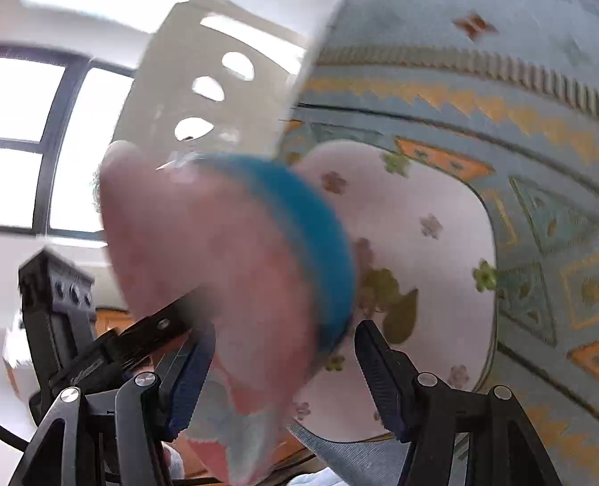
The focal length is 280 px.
How much farther into the scene does the spot at pixel (62, 211) lie than the spot at pixel (372, 450) in cm? A rough figure will do.
Answer: About 81 centimetres further away.
Estimate the camera's range to the spot at pixel (340, 74). In cm, please. A rough figure will do.
Answer: Roughly 22 centimetres from the viewpoint.
What's the straight distance from the spot at pixel (293, 26) over to the spot at pixel (62, 211) in cm? A rough figure will do.
Answer: About 134 centimetres apart.
the camera and the spot at pixel (244, 108) less than 11 centimetres apart? Yes or no?
Answer: no
